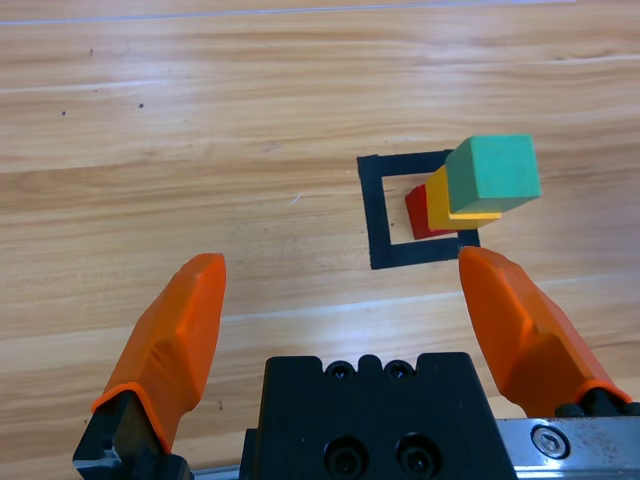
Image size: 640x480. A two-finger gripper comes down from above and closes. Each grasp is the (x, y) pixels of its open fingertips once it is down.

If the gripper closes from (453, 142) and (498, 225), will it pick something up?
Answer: Yes

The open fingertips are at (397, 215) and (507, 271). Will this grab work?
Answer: No

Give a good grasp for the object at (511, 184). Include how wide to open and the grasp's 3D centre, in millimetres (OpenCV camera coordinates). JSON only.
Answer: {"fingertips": [[429, 151], [535, 207]], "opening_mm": 82, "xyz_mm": [111, -43, 266]}

